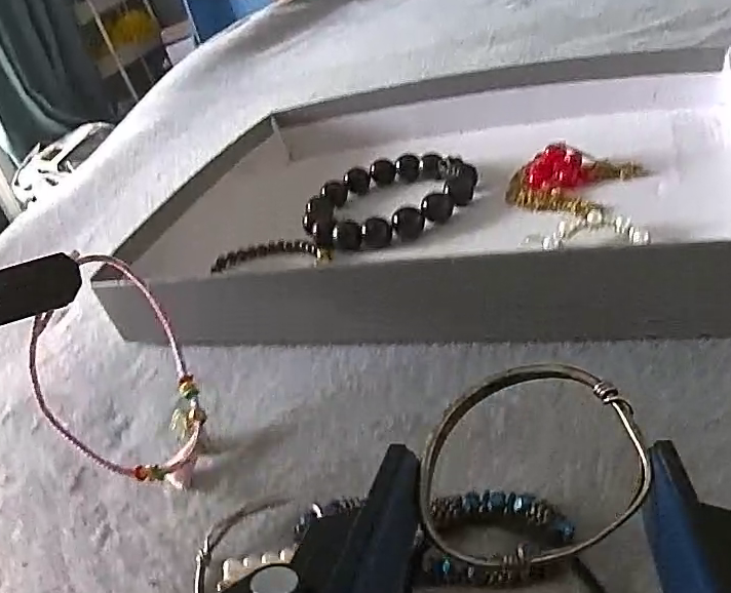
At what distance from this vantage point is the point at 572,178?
0.887 ft

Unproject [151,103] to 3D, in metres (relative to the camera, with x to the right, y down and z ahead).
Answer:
(-0.277, -0.235, 0.735)

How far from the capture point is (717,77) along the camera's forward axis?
284mm

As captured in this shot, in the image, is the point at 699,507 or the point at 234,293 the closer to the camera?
the point at 699,507

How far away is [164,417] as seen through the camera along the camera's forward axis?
0.798 feet

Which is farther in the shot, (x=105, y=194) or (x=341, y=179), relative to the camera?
(x=105, y=194)

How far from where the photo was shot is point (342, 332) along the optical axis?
0.234m

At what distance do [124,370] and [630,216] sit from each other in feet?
0.774

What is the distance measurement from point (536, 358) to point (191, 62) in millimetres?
750

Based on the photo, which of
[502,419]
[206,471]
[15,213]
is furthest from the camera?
[15,213]

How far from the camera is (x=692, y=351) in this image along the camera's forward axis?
0.174 metres

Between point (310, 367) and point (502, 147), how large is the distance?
17.2 centimetres

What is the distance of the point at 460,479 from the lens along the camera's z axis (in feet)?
0.559

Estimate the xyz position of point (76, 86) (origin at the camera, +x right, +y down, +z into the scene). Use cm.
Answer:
(-105.8, -71.7, 199.0)

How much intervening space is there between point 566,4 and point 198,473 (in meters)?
0.583

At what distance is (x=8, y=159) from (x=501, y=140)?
204.0 cm

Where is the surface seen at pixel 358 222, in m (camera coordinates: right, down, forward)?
(-0.004, -0.037, 0.316)

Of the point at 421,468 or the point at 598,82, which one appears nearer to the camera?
the point at 421,468

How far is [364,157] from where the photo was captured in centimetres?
38.2

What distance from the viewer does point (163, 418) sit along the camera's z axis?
0.795ft

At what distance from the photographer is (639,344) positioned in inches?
7.27

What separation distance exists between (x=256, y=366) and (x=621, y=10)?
0.492 m

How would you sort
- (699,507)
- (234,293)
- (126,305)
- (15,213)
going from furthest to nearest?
(15,213)
(126,305)
(234,293)
(699,507)
